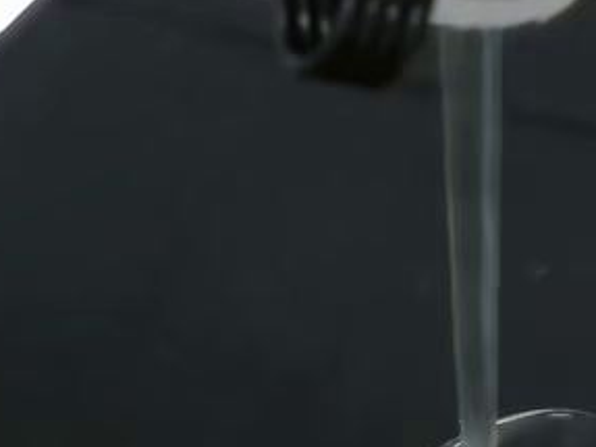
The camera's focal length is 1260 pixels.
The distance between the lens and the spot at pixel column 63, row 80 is 61.8cm.
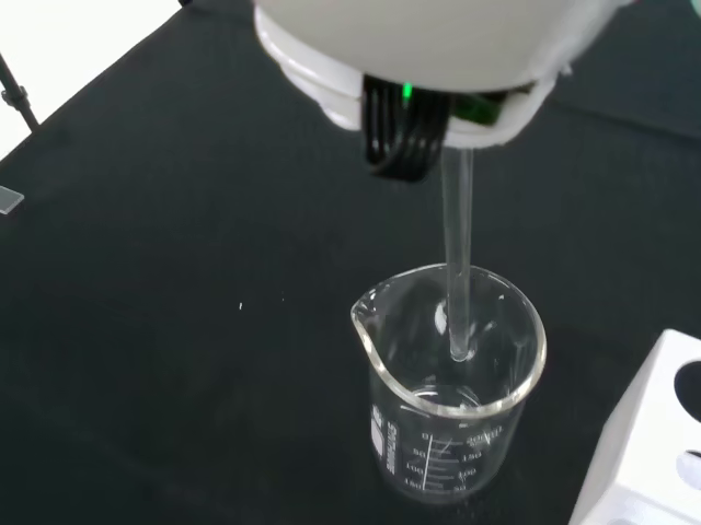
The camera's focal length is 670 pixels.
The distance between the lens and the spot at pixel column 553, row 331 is 36.2cm.
